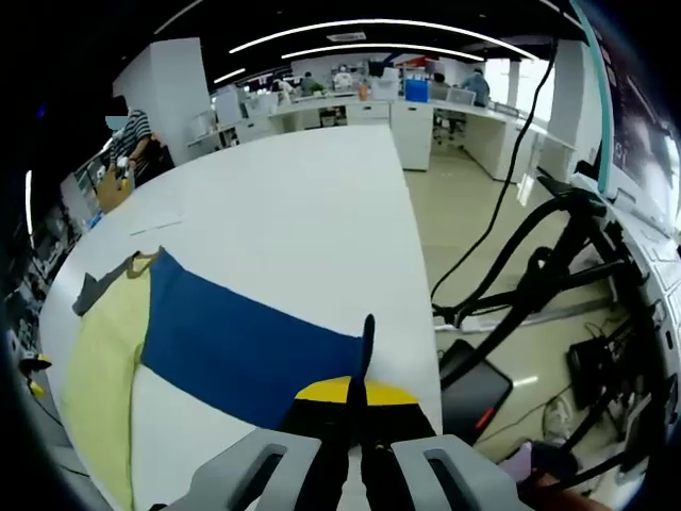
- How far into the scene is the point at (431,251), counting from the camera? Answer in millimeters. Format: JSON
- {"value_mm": 1326}
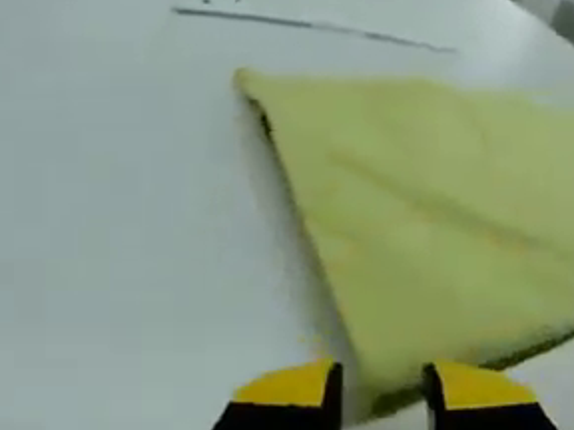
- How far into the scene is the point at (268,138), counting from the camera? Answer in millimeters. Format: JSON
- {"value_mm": 223}
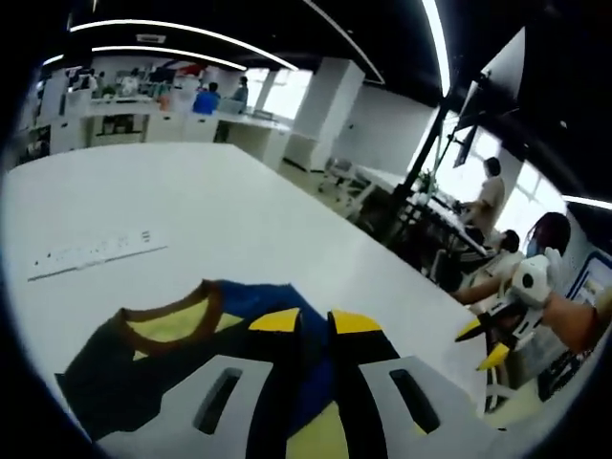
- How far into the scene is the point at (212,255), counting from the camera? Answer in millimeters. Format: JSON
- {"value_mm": 265}
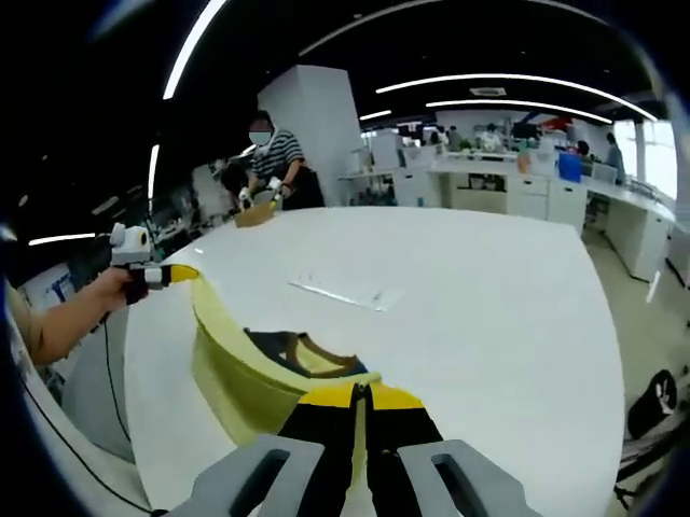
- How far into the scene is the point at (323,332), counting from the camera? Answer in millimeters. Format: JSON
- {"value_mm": 392}
